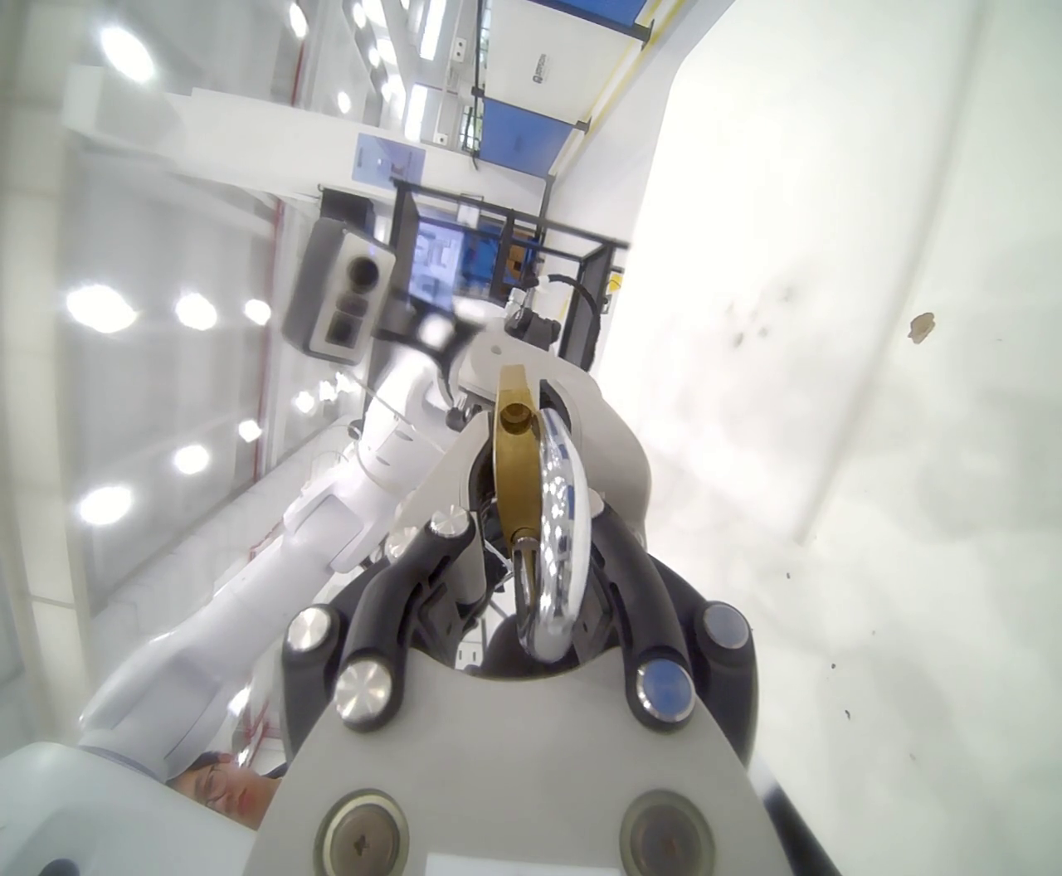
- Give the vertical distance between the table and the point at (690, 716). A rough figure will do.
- 161 millimeters
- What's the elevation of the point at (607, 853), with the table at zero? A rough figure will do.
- 176 millimeters
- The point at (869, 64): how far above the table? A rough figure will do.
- 0 millimeters
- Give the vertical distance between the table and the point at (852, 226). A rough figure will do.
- 0 millimeters
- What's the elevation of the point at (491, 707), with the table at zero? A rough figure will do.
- 189 millimeters
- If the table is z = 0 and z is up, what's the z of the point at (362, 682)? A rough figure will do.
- 208 millimeters
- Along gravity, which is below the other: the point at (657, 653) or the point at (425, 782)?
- the point at (657, 653)
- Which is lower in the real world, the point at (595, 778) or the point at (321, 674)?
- the point at (595, 778)
